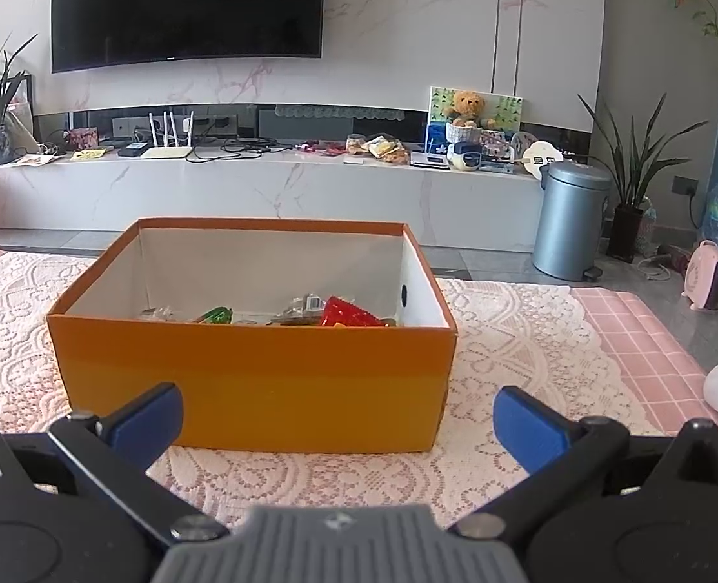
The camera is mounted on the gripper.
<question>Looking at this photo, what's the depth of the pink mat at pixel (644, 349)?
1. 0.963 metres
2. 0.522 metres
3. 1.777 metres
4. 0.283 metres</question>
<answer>2.</answer>
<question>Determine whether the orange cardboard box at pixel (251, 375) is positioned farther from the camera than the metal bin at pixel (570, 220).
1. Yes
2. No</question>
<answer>2.</answer>
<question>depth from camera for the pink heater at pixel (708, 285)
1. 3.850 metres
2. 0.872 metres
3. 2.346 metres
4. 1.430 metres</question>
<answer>4.</answer>
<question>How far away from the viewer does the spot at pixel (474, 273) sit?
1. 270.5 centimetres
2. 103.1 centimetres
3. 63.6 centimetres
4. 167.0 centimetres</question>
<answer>4.</answer>
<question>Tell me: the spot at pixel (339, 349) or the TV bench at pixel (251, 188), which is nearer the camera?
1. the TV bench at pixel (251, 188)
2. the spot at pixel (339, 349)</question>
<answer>2.</answer>
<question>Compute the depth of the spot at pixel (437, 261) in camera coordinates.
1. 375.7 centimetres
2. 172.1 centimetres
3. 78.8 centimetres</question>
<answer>2.</answer>
